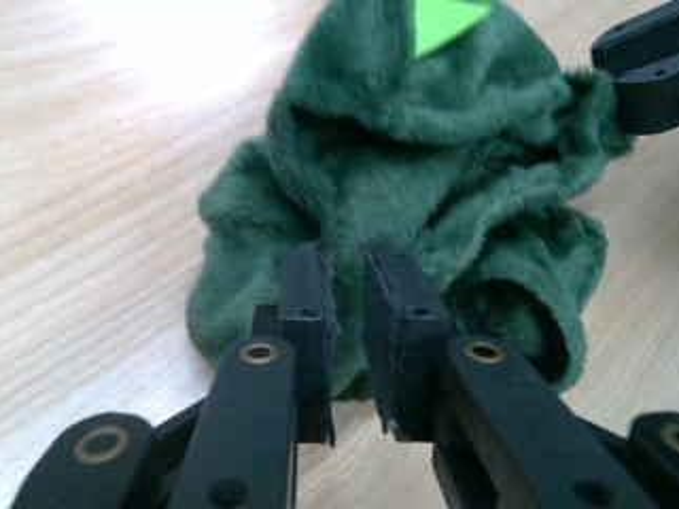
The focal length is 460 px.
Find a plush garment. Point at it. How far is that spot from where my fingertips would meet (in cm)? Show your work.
Where the fingertips would meet: pixel (336, 281), depth ≈ 11.2 cm
Plush garment: pixel (438, 181), depth ≈ 13.3 cm
Ahead = object depth − fingertip depth = 13.3 − 11.2 = 2.1 cm
Right of the fingertips ≈ 3.1 cm
Down from the fingertips ≈ -2.8 cm
Total distance = √(ahead² + right² + down²) = √(2.1² + 3.1² + (-2.8)²) = 4.7 cm
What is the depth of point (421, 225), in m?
0.129
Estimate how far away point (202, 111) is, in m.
0.227
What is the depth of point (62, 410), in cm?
15.2
